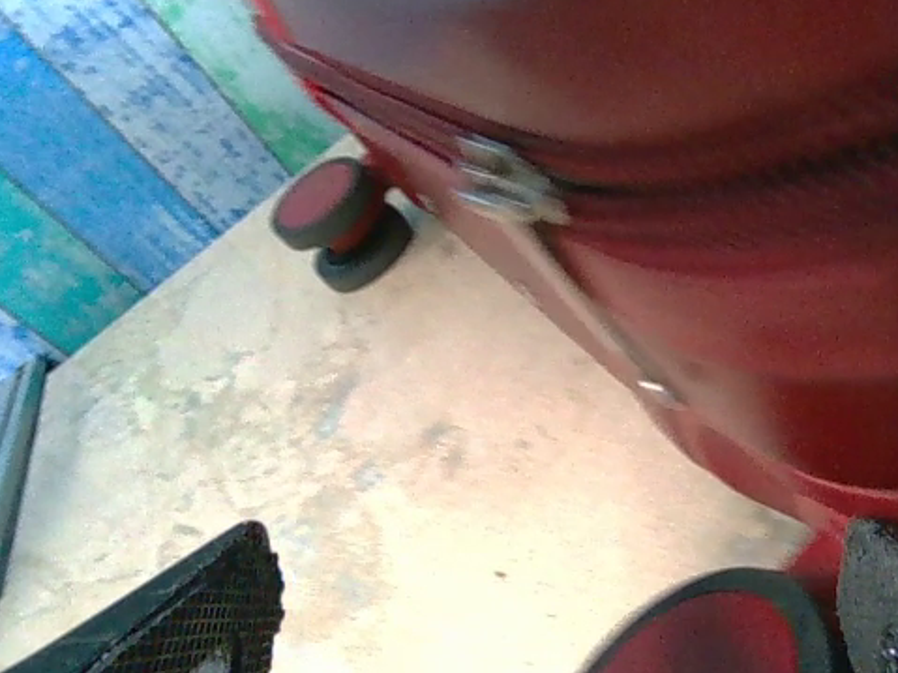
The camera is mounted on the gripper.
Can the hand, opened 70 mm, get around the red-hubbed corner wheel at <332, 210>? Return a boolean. True
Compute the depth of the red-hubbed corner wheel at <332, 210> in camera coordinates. 361 mm.
